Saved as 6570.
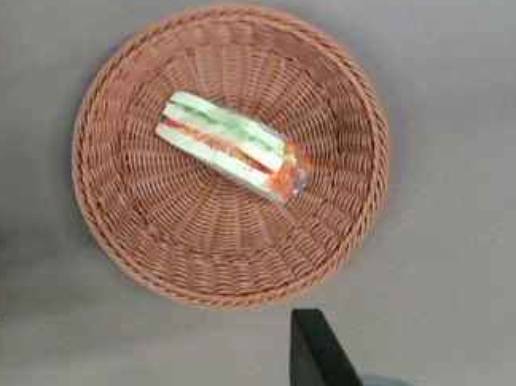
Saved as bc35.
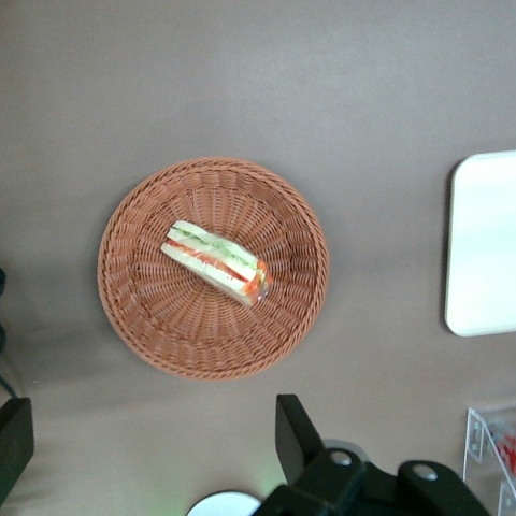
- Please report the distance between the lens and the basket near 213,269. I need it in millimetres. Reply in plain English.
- The depth is 484 millimetres.
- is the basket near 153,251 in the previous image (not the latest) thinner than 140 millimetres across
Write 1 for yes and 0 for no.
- 0
